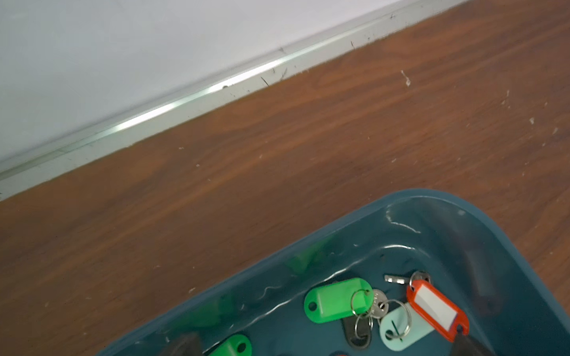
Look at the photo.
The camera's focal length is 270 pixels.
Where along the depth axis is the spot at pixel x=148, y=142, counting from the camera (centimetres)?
Looks like 26.5 centimetres.

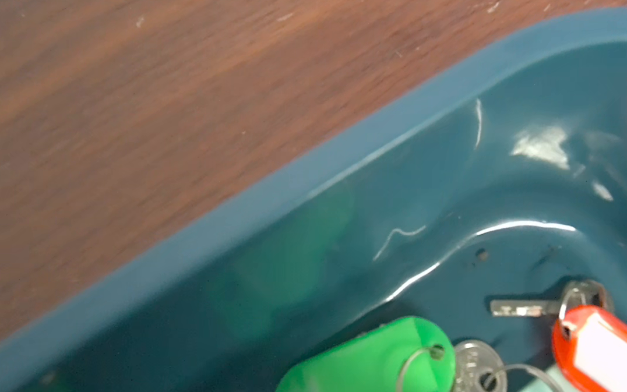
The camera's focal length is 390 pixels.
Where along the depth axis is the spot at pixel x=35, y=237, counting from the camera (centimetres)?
Looks like 13.0 centimetres.

